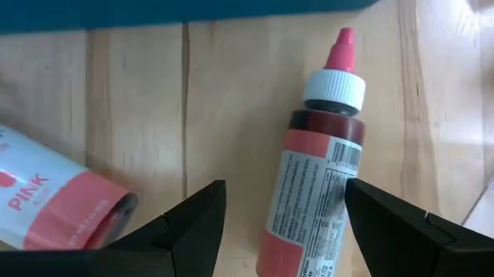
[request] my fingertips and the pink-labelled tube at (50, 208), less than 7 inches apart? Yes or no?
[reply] yes
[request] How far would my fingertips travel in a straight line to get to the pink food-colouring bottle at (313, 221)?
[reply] The Euclidean distance from the gripper fingertips to the pink food-colouring bottle at (313, 221) is 1.3 centimeters.
